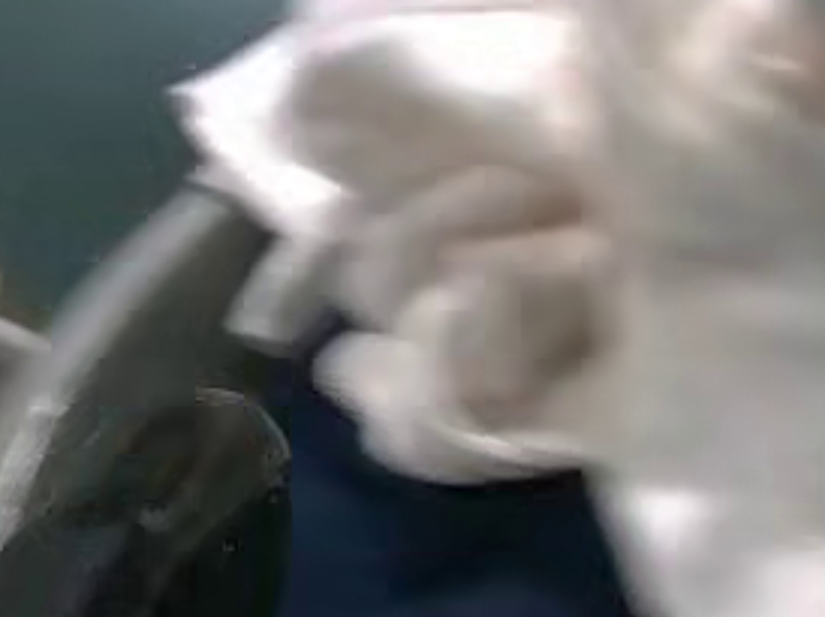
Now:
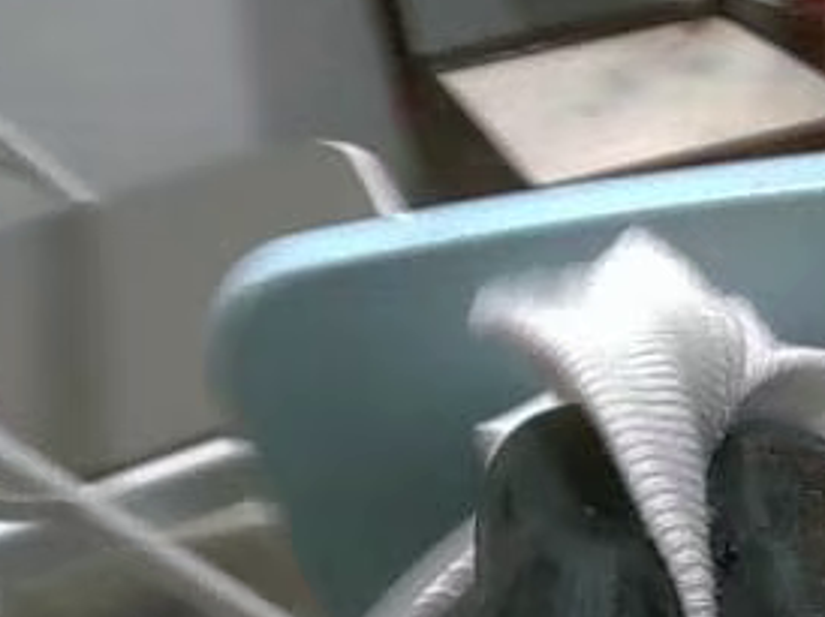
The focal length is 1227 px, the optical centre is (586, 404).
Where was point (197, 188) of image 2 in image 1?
out of view
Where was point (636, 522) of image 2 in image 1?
on the gripper
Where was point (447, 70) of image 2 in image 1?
out of view
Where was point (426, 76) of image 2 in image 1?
out of view
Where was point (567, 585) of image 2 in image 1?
on the gripper
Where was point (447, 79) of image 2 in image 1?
out of view
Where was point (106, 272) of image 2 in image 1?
out of view
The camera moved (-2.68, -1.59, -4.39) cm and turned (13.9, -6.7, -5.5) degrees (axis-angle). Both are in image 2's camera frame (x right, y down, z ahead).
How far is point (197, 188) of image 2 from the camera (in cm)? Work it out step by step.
Same point in image 1: out of view, so can't triangulate
Depth ≈ 90.3 cm
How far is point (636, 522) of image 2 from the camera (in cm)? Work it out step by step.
Same point in image 1: it moves with the camera, so can't triangulate
Depth ≈ 7.6 cm
